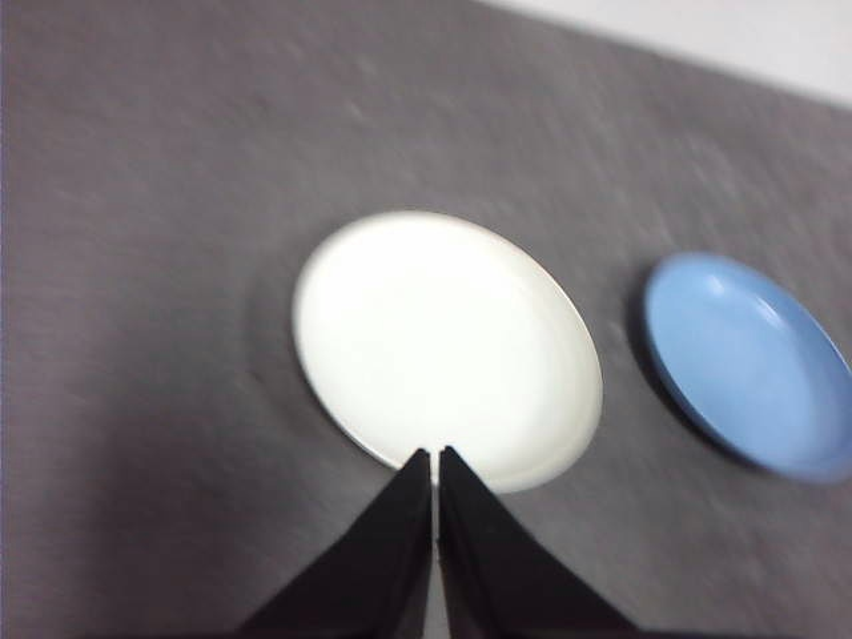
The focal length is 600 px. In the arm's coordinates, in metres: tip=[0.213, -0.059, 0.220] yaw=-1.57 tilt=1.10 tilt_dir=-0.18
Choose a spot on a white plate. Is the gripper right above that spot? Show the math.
White plate: at (446, 346)
Spot straight below the gripper: below the picture
Error right in the picture ~ 0.070 m
Error up in the picture ~ 0.190 m
Picture right, in the arm's axes = (cos(yaw), sin(yaw)) = (cos(-1.57), sin(-1.57)) = (0.001, -1.000)
Picture up, in the arm's axes = (-sin(yaw), cos(yaw)) = (1.000, 0.001)
Move = error right * picture right + error up * picture up = 0.070 * (0.001, -1.000) + 0.190 * (1.000, 0.001) = (0.190, -0.070) m
Goal = tip + move = (0.213, -0.059) + (0.190, -0.070) = (0.403, -0.129) m
Length of the move = sqrt(0.190**2 + (-0.070)**2) = 0.202 m
Lined up (within 0.02 m)? 0.202 >= 0.02, so no
